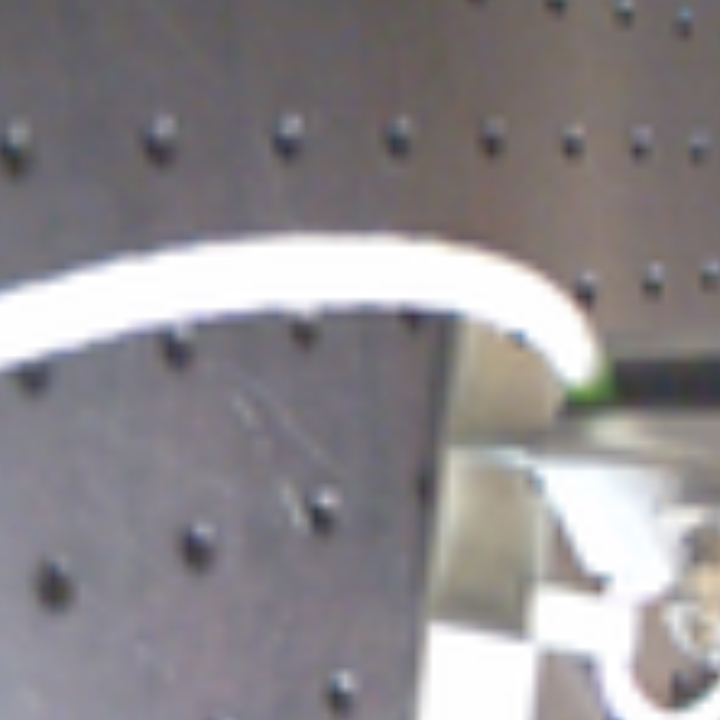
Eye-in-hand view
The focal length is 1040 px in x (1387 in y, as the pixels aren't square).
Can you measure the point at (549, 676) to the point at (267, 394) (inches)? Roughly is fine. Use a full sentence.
The segment joining the point at (549, 676) and the point at (267, 394) has a length of 3 in.
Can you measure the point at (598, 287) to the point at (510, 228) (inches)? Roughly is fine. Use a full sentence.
The segment joining the point at (598, 287) and the point at (510, 228) has a length of 1 in.
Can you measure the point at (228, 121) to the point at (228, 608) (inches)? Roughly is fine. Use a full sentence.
The segment joining the point at (228, 121) and the point at (228, 608) has a length of 2 in.
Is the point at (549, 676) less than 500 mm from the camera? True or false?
true
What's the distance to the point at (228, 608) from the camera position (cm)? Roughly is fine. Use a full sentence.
The point at (228, 608) lies at roughly 16 cm from the camera.
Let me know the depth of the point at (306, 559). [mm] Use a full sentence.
From where the picture was taken, the point at (306, 559) is about 173 mm away.
